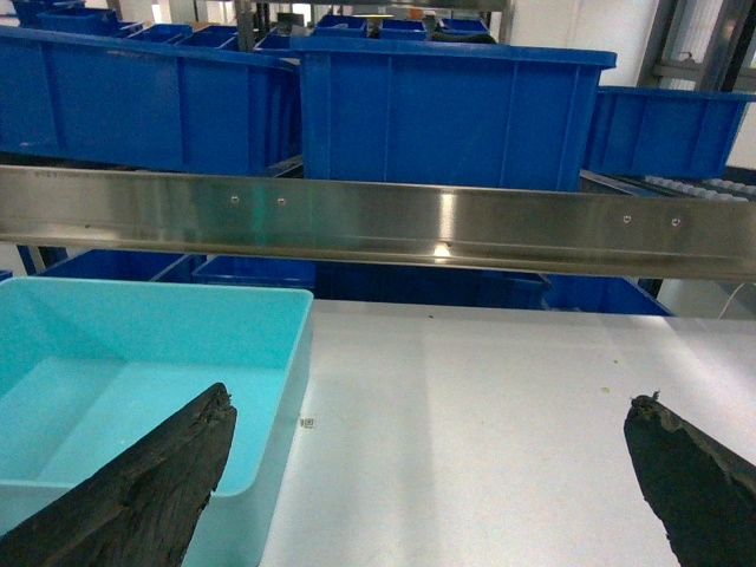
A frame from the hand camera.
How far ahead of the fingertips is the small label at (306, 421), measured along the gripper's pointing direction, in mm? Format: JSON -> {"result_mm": 259}
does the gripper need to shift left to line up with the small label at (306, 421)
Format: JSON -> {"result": true}
